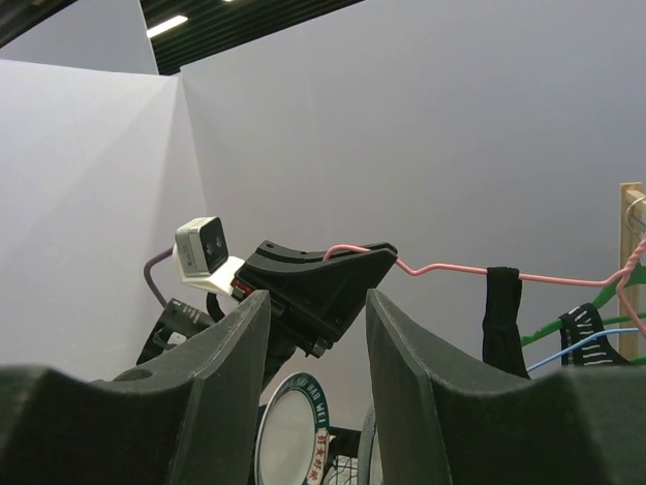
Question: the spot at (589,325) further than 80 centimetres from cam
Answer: nope

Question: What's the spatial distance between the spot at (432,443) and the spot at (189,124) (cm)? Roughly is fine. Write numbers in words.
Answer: one hundred fourteen centimetres

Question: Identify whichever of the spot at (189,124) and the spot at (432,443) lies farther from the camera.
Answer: the spot at (189,124)

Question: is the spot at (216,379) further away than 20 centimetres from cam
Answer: nope

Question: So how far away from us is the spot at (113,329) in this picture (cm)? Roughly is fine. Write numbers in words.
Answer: ninety-two centimetres

